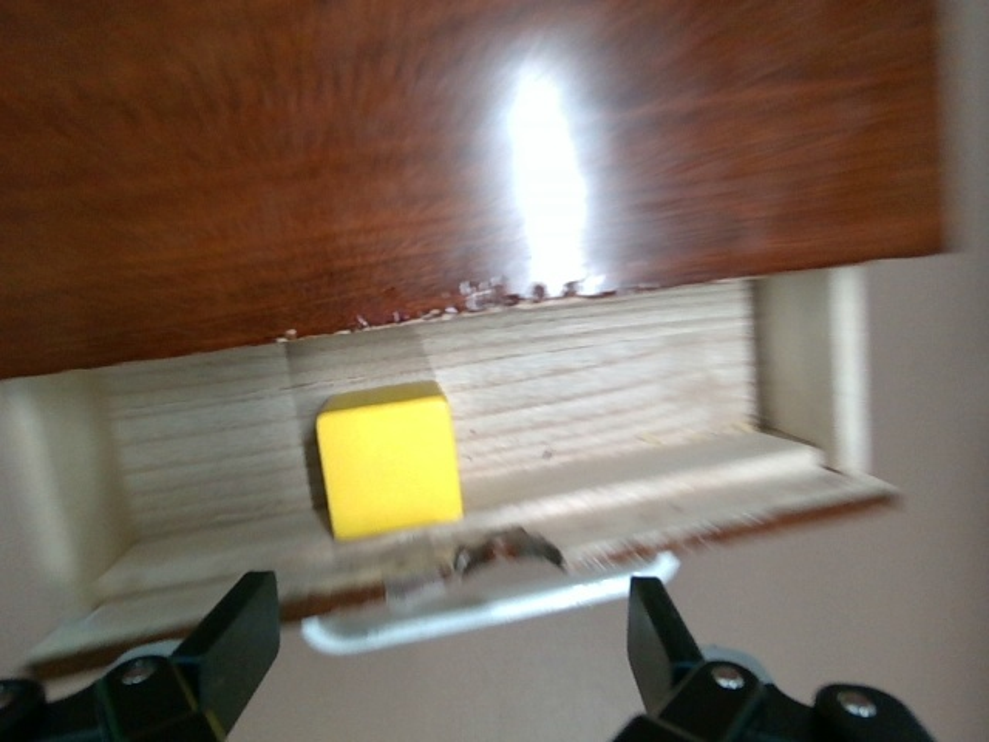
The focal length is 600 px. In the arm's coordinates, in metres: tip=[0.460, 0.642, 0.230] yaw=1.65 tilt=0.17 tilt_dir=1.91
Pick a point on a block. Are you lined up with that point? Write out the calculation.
Block: pixel (388, 461)
Going straight down, the gripper lands at: (437, 507)
Gap right in the picture ≈ -0.018 m
Gap up in the picture ≈ 0.021 m
Picture right, in the arm's axes = (cos(yaw), sin(yaw)) = (cos(1.65), sin(1.65)) = (-0.079, 0.997)
Picture up, in the arm's axes = (-sin(yaw), cos(yaw)) = (-0.997, -0.079)
Move = gap right × picture right + gap up × picture up = -0.018 × (-0.079, 0.997) + 0.021 × (-0.997, -0.079) = (-0.020, -0.020) m
Target = tip + move = (0.460, 0.642) + (-0.020, -0.020) = (0.440, 0.622) m
Distance to move = √((-0.020)² + (-0.020)²) = 0.028 m
Lined up (within 0.02 m)? 0.028 ≥ 0.02, so no
